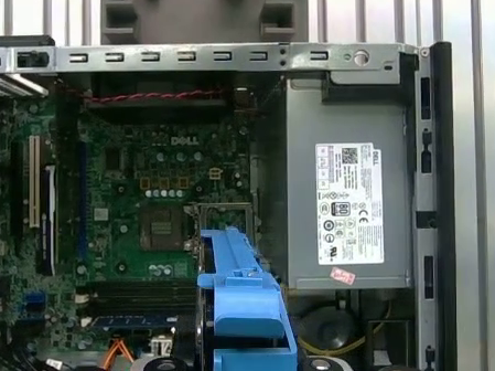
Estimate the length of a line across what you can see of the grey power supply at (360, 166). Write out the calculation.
Physical size ≈ 12.5 cm
Edge pixels: (360, 92), (362, 287)
Size in the image = √((362 − 360)² + (287 − 92)²) = 195 px
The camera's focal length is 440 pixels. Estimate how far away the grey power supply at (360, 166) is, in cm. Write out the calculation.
Distance from the camera = focal length × physical size / size in the image = 440 × 12.5 / 195 = 28.2 cm
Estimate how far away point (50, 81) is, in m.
0.342
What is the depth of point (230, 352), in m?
0.113
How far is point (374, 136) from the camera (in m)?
0.282
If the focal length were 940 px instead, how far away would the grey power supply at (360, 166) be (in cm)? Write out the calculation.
Distance from the camera = focal length × physical size / size in the image = 940 × 12.5 / 195 = 60.3 cm
